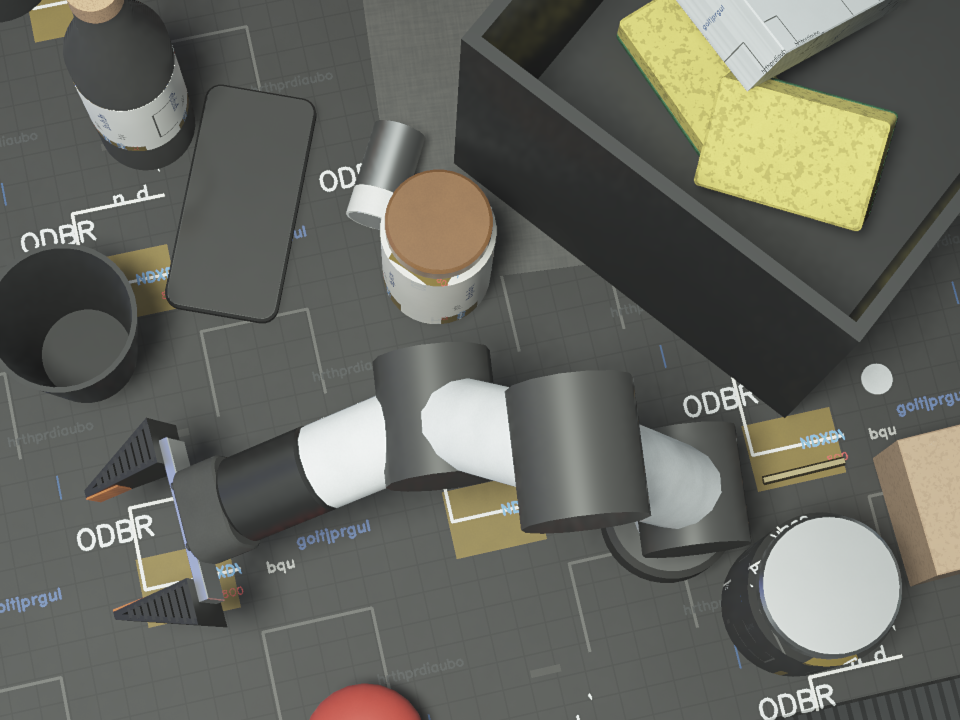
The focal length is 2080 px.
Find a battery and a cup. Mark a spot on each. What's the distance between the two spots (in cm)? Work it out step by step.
Battery: at (384, 170), depth ~ 126.8 cm
Cup: at (68, 323), depth ~ 127.2 cm
Offset across the image ~ 21.5 cm
Depth offset = 127.2 - 126.8 = 0.4 cm
Total distance = sqrt(offset across the image**2 + depth offset**2) = sqrt(21.5**2 + 0.4**2) = 21.5 cm
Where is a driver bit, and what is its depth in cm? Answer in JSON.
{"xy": [803, 470], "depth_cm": 126.6}
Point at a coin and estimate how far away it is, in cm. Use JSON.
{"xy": [876, 379], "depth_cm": 128.2}
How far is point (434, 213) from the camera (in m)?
1.170
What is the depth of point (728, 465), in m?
1.128
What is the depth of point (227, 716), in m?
1.231
